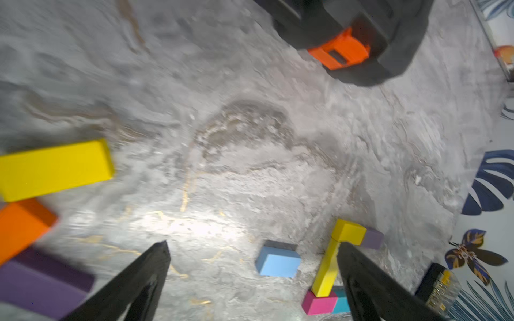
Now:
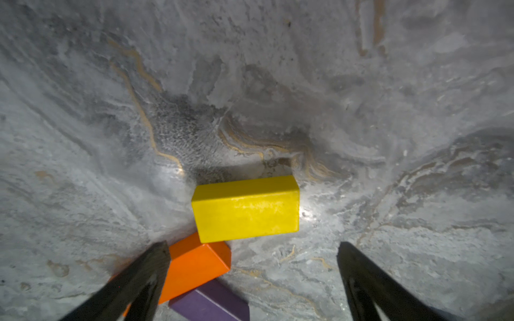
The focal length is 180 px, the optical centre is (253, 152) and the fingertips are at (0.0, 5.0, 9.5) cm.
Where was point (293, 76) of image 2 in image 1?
[83, 63]
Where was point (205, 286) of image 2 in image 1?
[27, 259]
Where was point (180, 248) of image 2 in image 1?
out of view
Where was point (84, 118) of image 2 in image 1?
out of view
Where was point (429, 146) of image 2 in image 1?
[207, 111]
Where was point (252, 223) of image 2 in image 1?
[61, 176]
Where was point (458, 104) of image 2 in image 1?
[213, 85]
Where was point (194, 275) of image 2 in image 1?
[5, 242]
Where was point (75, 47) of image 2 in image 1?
out of view
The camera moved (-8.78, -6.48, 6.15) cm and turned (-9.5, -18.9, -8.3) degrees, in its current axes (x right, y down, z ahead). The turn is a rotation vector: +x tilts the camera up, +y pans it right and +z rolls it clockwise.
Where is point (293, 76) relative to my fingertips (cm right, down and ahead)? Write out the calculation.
Match in image 1: (83, 63)
Lens distortion: small
With the camera's turn undone = (83, 63) rotated by (9.5, 18.9, 8.3) degrees = (174, 28)
Parallax in x = 174 − 293 = -119 px
Pixels from centre = 174 − 253 = -79 px
Depth = (focal length × move right − pixels from centre × move ahead) / parallax = (180 × (-8.78) − (-79) × 6.15) / (-119) = (-1580.4 − (-485.85)) / (-119) = -1094.55 / (-119) = 9.2 cm
Right of the camera ≈ 2.1 cm
Down from the camera ≈ -3.6 cm
Offset = (right, down, depth) − fingertips = (2.1, -3.6, 9.2) − (0.0, 5.0, 9.5) = (2.1, -8.6, -0.3) cm
Between the fingers? no
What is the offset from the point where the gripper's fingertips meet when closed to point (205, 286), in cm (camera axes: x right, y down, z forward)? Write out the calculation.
Match in image 1: (27, 259)
Lens distortion: small
With the camera's turn undone = (27, 259) rotated by (9.5, 18.9, 8.3) degrees = (139, 181)
Parallax in y = 181 − 286 = -105 px
Pixels from centre = 181 − 152 = 29 px
Depth = (focal length × move down − pixels from centre × move ahead) / parallax = (180 × (-6.48) − 29 × 6.15) / (-105) = (-1166.4 − 178.35) / (-105) = -1344.75 / (-105) = 12.8 cm
Right of the camera ≈ -3.4 cm
Down from the camera ≈ 8.9 cm
Offset = (right, down, depth) − fingertips = (-3.4, 8.9, 12.8) − (0.0, 5.0, 9.5) = (-3.4, 3.9, 3.3) cm
Between the fingers? no
